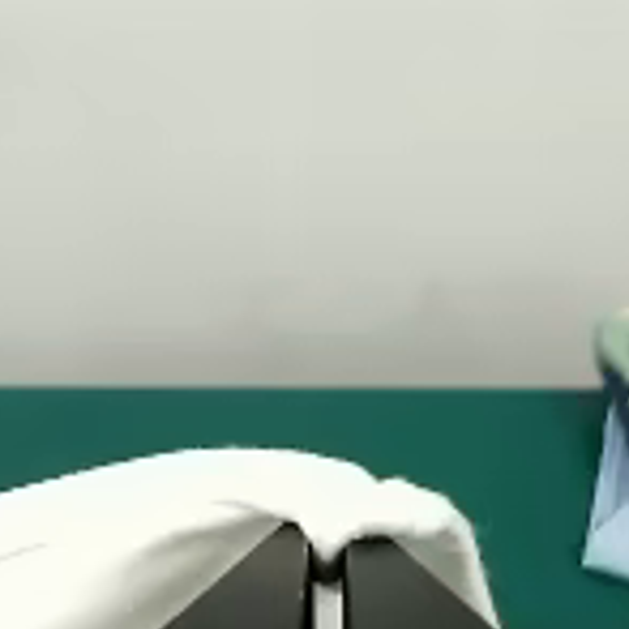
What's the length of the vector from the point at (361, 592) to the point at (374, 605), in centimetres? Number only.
0.6
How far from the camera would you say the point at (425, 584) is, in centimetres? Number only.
12.9
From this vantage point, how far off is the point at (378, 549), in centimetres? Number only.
14.2
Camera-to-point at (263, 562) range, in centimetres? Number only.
13.8
